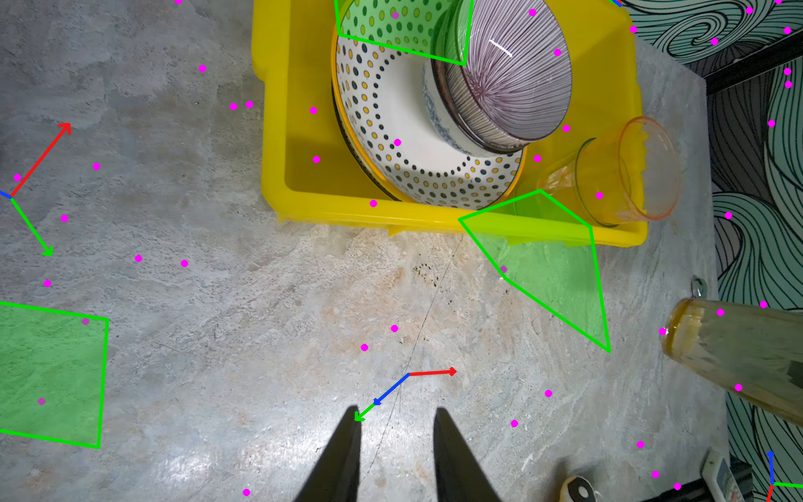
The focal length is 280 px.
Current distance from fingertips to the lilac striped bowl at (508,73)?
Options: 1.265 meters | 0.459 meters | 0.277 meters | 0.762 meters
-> 0.277 meters
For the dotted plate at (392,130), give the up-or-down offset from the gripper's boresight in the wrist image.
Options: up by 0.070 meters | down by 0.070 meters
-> up by 0.070 meters
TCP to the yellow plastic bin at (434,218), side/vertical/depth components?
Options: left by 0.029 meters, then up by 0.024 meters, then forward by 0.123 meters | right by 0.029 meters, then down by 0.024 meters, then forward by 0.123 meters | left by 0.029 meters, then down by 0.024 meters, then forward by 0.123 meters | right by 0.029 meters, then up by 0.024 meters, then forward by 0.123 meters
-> right by 0.029 meters, then up by 0.024 meters, then forward by 0.123 meters
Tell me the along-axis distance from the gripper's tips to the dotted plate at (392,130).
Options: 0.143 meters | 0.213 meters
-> 0.213 meters
